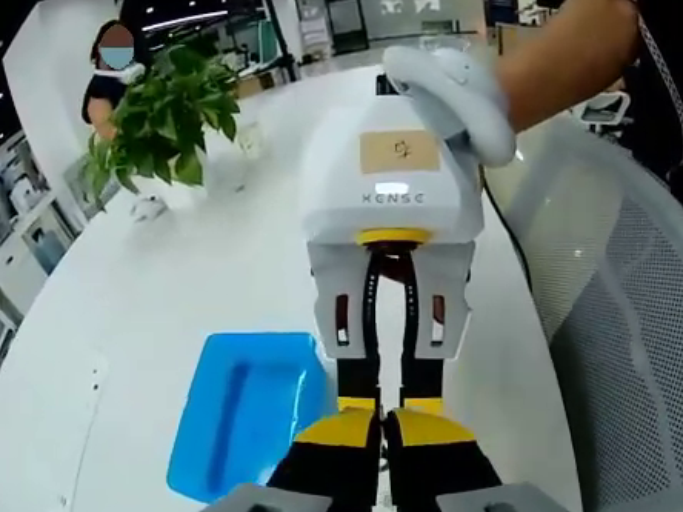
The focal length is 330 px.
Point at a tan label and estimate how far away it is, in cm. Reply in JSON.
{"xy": [386, 149], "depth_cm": 9.8}
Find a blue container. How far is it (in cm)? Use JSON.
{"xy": [257, 392], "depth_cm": 29.4}
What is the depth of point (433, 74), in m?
0.10
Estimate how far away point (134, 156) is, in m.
0.45
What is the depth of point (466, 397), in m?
0.27
